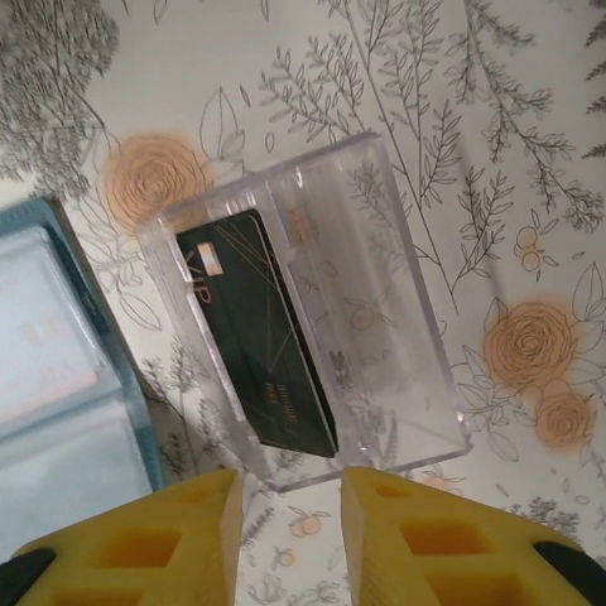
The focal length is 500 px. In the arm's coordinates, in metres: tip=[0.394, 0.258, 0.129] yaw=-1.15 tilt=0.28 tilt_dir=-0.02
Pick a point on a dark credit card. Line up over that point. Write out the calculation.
Dark credit card: pixel (241, 296)
Where the gripper would land: (262, 369)
Gap right in the picture ~ -0.006 m
Gap up in the picture ~ 0.026 m
Picture right, in the arm's axes = (cos(yaw), sin(yaw)) = (cos(-1.15), sin(-1.15)) = (0.408, -0.913)
Picture up, in the arm's axes = (-sin(yaw), cos(yaw)) = (0.913, 0.408)
Move = gap right * picture right + gap up * picture up = -0.006 * (0.408, -0.913) + 0.026 * (0.913, 0.408) = (0.021, 0.016) m
Target = tip + move = (0.394, 0.258) + (0.021, 0.016) = (0.415, 0.274) m
Distance to move = sqrt(0.021**2 + 0.016**2) = 0.026 m
Lined up before the move (within 0.02 m)? 0.026 >= 0.02, so no
